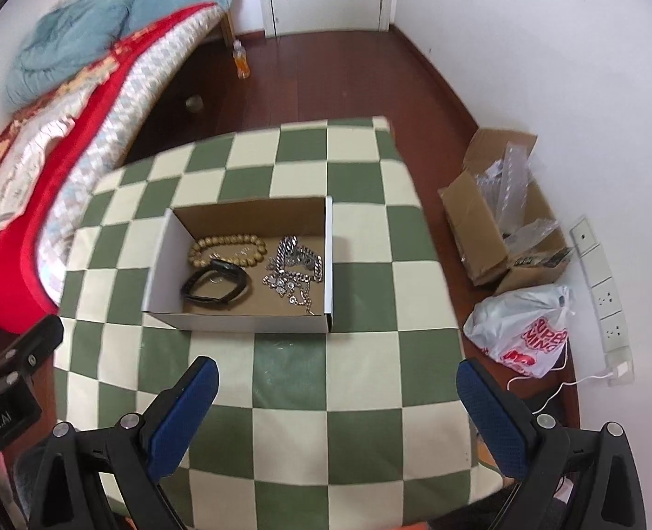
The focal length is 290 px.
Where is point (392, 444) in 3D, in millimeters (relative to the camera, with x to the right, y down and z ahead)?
(66, 180, 242)

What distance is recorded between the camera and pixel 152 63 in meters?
0.67

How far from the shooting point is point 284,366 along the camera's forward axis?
28.2cm

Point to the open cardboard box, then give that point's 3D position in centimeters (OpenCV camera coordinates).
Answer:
(241,322), at (-7.9, 5.3, 25.7)

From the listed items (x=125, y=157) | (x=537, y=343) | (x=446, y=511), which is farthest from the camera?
(x=125, y=157)

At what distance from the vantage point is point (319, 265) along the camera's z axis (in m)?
0.33

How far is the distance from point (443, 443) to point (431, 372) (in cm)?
8.1

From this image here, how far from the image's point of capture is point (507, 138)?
644 mm

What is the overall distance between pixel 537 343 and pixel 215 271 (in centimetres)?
67.6

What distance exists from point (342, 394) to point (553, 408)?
779mm

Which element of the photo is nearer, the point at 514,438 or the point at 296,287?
the point at 514,438

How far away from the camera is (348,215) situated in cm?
35.7

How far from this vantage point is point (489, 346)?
2.084ft

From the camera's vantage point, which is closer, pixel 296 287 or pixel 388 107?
pixel 296 287

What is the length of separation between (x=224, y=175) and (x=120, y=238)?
0.634 ft

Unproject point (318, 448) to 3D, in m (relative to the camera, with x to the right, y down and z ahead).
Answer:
(-0.009, 0.182, 0.244)

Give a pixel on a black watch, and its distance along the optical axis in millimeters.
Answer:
(216,285), 322 millimeters

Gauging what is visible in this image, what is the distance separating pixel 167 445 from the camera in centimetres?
6.3

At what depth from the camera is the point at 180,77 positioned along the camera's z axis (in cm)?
144.3
